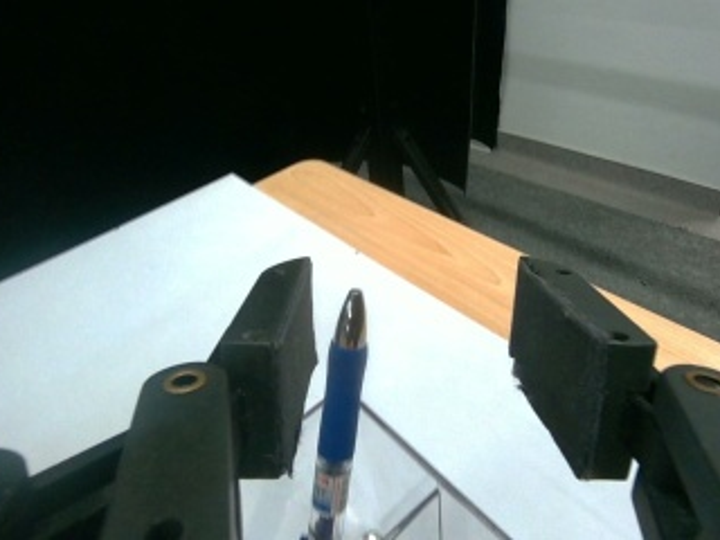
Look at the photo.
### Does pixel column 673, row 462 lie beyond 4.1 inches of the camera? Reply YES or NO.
NO

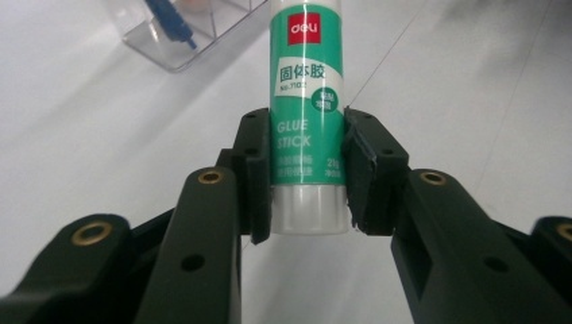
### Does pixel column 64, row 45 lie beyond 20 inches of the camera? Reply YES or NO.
NO

